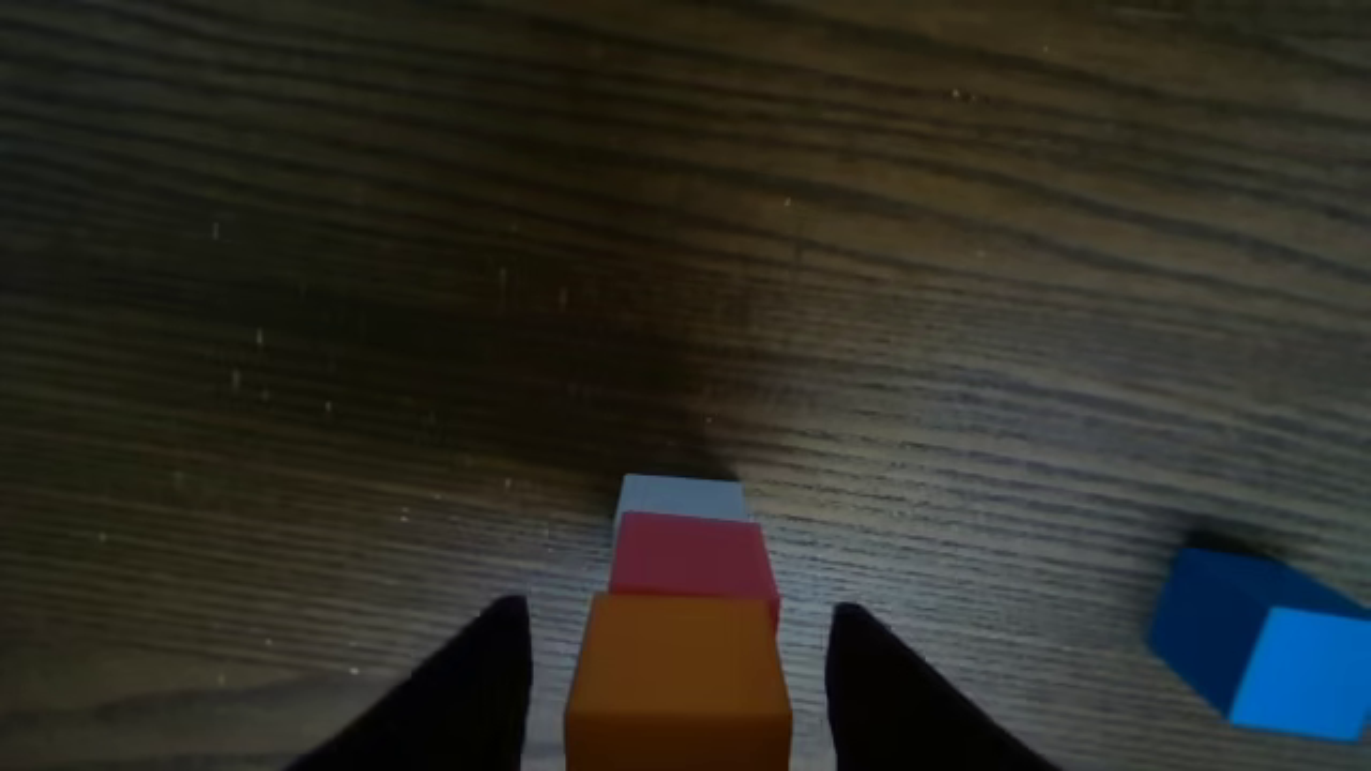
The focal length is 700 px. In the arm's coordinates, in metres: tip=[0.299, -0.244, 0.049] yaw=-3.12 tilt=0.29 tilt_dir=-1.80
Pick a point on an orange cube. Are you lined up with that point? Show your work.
Orange cube: at (678, 707)
Going straight down, the gripper lands at: (672, 644)
Gap right in the picture ≈ 0.000 m
Gap up in the picture ≈ 0.006 m (measured parallel to the ground, though from here the point appears below the landing spot)
Picture right, in the arm's axes = (cos(yaw), sin(yaw)) = (cos(-3.12), sin(-3.12)) = (-1.000, -0.022)
Picture up, in the arm's axes = (-sin(yaw), cos(yaw)) = (0.022, -1.000)
Move = gap right × picture right + gap up × picture up = 0.000 × (-1.000, -0.022) + 0.006 × (0.022, -1.000) = (0.000, -0.006) m
New position = tip + move = (0.299, -0.244) + (0.000, -0.006) = (0.299, -0.250) m
Distance to move = √(0.000² + (-0.006)²) = 0.006 m
Lined up (within 0.02 m)? 0.006 < 0.02, so yes
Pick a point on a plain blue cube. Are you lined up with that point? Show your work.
Plain blue cube: at (1258, 635)
Going straight down, the gripper lands at: (672, 644)
Gap right in the picture ≈ 0.114 m
Gap up in the picture ≈ -0.018 m
Picture right, in the arm's axes = (cos(yaw), sin(yaw)) = (cos(-3.12), sin(-3.12)) = (-1.000, -0.022)
Picture up, in the arm's axes = (-sin(yaw), cos(yaw)) = (0.022, -1.000)
Move = gap right × picture right + gap up × picture up = 0.114 × (-1.000, -0.022) + (-0.018) × (0.022, -1.000) = (-0.114, 0.015) m
New position = tip + move = (0.299, -0.244) + (-0.114, 0.015) = (0.185, -0.229) m
Distance to move = √((-0.114)² + 0.015²) = 0.115 m
Lined up (within 0.02 m)? 0.115 ≥ 0.02, so no
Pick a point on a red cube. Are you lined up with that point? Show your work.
Red cube: at (682, 555)
Going straight down, the gripper lands at: (672, 644)
Gap right in the picture ≈ 0.002 m
Gap up in the picture ≈ 0.008 m
Picture right, in the arm's axes = (cos(yaw), sin(yaw)) = (cos(-3.12), sin(-3.12)) = (-1.000, -0.022)
Picture up, in the arm's axes = (-sin(yaw), cos(yaw)) = (0.022, -1.000)
Move = gap right × picture right + gap up × picture up = 0.002 × (-1.000, -0.022) + 0.008 × (0.022, -1.000) = (-0.002, -0.008) m
New position = tip + move = (0.299, -0.244) + (-0.002, -0.008) = (0.297, -0.252) m
Distance to move = √((-0.002)² + (-0.008)²) = 0.008 m
Lined up (within 0.02 m)? 0.008 < 0.02, so yes
